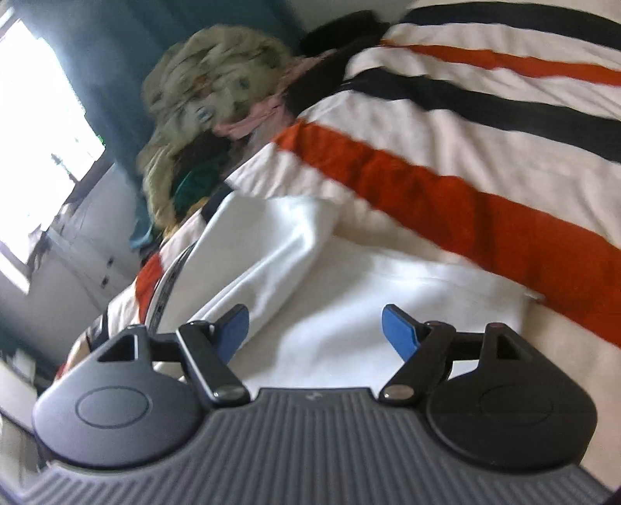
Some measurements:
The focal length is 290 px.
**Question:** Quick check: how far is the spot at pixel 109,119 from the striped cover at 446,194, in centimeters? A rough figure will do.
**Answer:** My estimate is 158 cm.

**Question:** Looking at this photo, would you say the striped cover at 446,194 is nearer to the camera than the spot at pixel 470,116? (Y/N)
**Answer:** Y

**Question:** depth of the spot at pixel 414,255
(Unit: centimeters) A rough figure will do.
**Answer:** 28 cm from the camera.

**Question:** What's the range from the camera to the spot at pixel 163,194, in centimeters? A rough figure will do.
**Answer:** The spot at pixel 163,194 sits about 110 cm away.

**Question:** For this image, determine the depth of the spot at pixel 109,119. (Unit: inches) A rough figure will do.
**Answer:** I'd estimate 44 in.

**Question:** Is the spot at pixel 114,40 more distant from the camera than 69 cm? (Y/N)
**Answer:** Y

